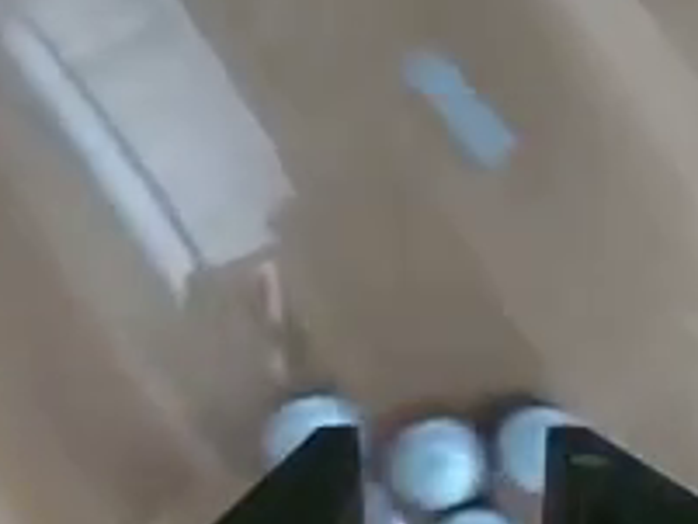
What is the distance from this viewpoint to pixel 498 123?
277 millimetres

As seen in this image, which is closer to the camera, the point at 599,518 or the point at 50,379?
the point at 599,518

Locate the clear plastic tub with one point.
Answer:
[408, 171]

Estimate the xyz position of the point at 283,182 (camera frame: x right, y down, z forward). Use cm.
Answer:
(-1.6, -1.9, 27.7)

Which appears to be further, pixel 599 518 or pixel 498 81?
pixel 498 81

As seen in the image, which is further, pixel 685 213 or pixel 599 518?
pixel 685 213

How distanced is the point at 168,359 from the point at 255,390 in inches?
0.89

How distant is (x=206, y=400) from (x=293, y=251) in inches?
1.67

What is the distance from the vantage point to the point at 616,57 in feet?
0.907

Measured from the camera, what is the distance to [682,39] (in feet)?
0.906

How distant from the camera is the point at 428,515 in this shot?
9.57 inches

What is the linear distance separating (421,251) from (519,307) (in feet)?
0.090

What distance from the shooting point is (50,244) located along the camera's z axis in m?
0.277

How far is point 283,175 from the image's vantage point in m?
0.277

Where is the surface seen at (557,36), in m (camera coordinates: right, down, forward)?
(0.051, -0.055, 0.276)

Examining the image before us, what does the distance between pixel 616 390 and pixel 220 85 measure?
12.3 centimetres

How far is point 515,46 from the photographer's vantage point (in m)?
0.276

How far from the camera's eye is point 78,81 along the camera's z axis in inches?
10.88
